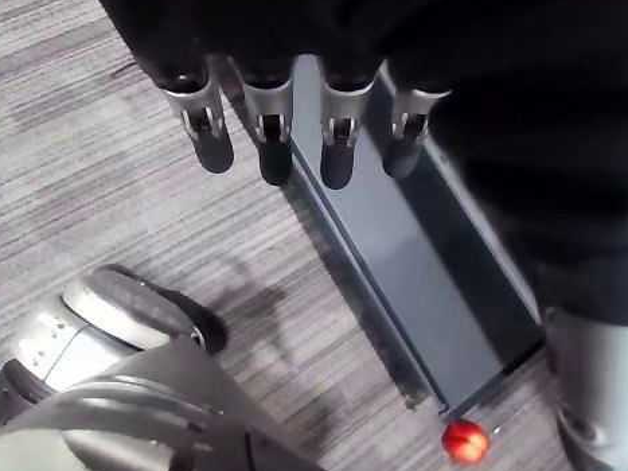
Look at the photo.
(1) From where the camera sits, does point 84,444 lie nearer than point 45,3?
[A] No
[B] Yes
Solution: [B] Yes
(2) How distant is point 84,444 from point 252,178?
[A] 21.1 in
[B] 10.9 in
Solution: [A] 21.1 in
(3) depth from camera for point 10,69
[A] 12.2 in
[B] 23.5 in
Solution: [B] 23.5 in
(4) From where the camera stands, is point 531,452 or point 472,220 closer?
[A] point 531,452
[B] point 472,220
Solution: [B] point 472,220
